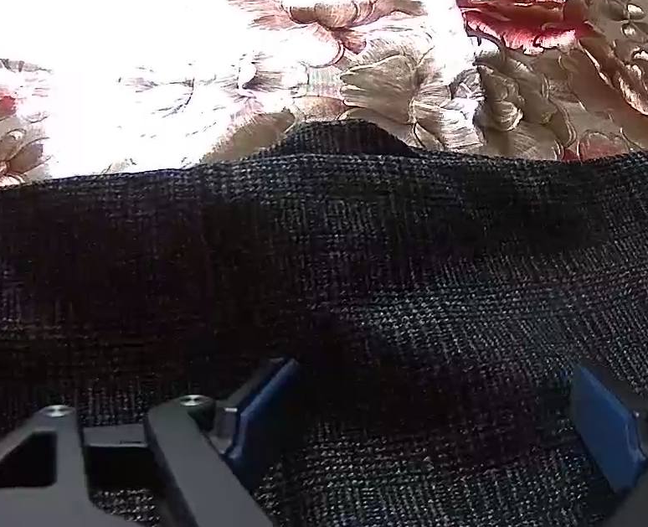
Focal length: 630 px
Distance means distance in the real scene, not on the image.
* **pixel (x=117, y=401) ↔ pixel (x=182, y=416) distance:** 0.060 m
* **pixel (x=336, y=441) or pixel (x=93, y=0) in front:** Pixel (x=336, y=441)
* **distance camera to pixel (x=117, y=401):** 0.151 m
* **pixel (x=115, y=159) camera range:** 0.237 m
* **pixel (x=523, y=233) distance from lens:** 0.190 m
